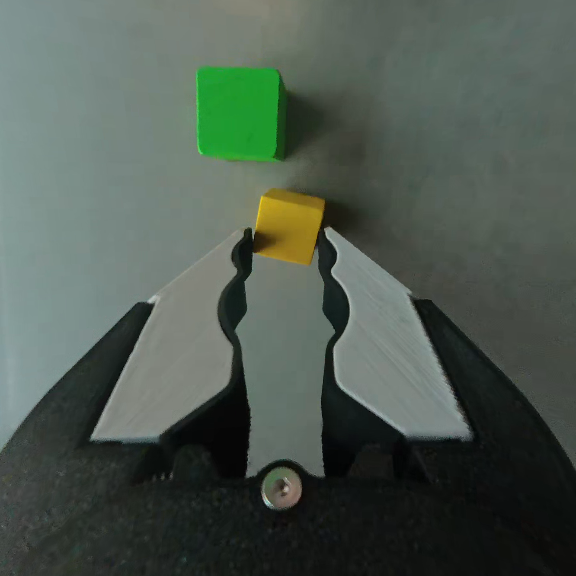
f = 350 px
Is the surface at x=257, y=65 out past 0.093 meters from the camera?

Yes

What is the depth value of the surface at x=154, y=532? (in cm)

About 5 centimeters

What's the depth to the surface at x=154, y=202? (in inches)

About 7 inches

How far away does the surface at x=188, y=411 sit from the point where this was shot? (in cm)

About 7 centimeters

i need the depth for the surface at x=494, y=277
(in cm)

About 16 centimeters

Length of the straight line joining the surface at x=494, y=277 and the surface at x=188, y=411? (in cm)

About 15 centimeters

